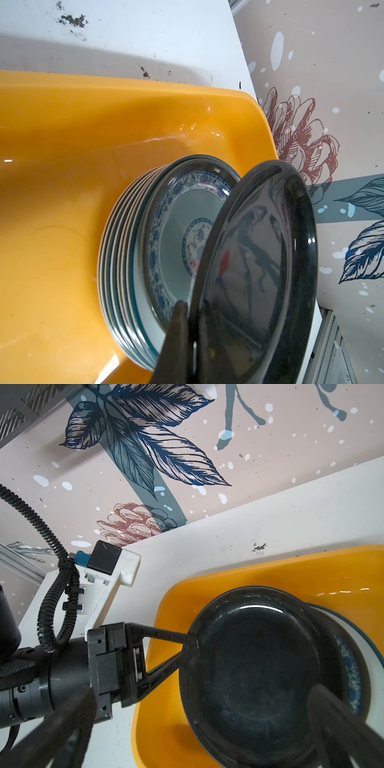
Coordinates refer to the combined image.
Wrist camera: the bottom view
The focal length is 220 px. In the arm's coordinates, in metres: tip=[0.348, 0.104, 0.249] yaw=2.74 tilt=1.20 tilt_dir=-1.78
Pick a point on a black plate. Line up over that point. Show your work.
Black plate: at (255, 666)
Spot straight below the gripper: (267, 730)
Error right in the picture: about -0.001 m
Error up in the picture: about 0.048 m
Picture right, in the arm's axes = (cos(yaw), sin(yaw)) = (cos(2.74), sin(2.74)) = (-0.920, 0.391)
Picture up, in the arm's axes = (-sin(yaw), cos(yaw)) = (-0.391, -0.920)
Move = error right * picture right + error up * picture up = -0.001 * (-0.920, 0.391) + 0.048 * (-0.391, -0.920) = (-0.018, -0.045) m
Target = tip + move = (0.348, 0.104) + (-0.018, -0.045) = (0.330, 0.059) m
Distance to move = sqrt((-0.018)^2 + (-0.045)^2) = 0.048 m
Lined up to begin with (within 0.02 m)? 0.048 >= 0.02, so no
